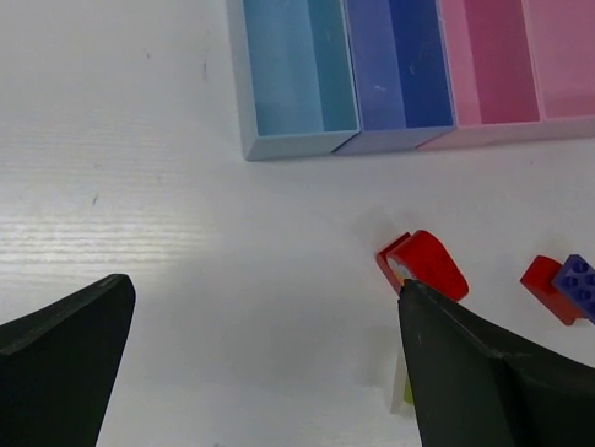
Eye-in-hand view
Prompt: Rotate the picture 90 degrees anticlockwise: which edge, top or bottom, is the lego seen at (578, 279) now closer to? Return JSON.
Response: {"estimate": "top"}

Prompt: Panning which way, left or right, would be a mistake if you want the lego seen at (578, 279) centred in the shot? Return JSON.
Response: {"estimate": "left"}

